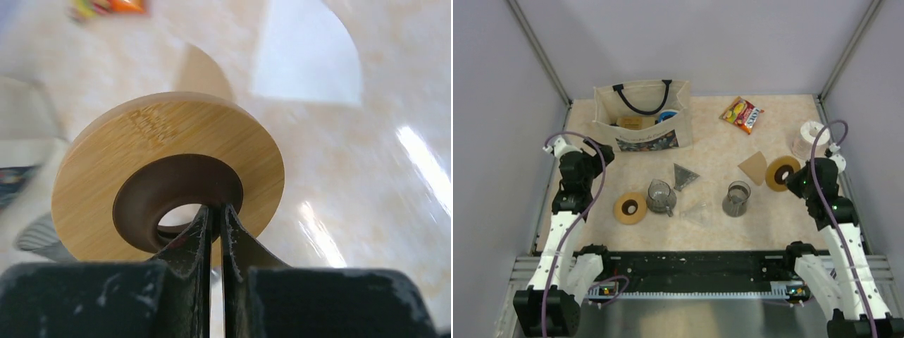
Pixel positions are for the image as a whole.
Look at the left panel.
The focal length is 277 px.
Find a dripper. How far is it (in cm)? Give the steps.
Pixel: (176, 180)
Edges: (52, 198), (278, 148)
Size in pixels = sqrt((278 - 52)^2 + (198 - 148)^2) = 231 px
Real size: about 10.6 cm
Distance = focal length * real size / size in pixels = 277 * 10.6 / 231 = 12.7 cm
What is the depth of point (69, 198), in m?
0.12
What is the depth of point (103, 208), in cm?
12.7
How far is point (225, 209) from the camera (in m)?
0.13
